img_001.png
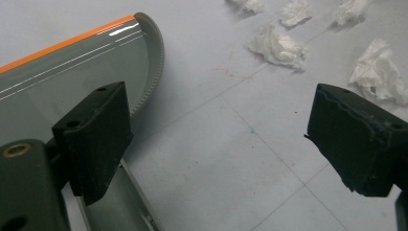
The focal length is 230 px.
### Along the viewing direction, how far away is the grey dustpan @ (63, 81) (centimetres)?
20.0 cm.

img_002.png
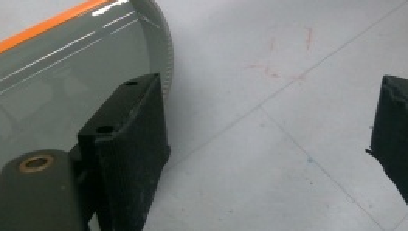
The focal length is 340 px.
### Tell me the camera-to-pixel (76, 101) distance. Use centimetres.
20.5 cm.

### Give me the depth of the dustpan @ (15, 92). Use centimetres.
21.4 cm.

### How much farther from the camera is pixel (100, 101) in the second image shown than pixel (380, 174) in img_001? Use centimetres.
13.2 cm.

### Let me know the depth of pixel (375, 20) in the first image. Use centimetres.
23.3 cm.

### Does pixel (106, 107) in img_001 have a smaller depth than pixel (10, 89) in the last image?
Yes.

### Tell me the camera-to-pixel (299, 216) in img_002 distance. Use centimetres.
15.2 cm.

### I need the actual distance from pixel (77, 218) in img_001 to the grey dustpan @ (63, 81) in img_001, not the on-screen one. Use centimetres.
12.1 cm.

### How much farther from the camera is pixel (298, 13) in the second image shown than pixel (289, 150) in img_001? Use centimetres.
6.0 cm.

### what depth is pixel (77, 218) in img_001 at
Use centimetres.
14.1 cm.

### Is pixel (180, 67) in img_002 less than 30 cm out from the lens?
Yes.

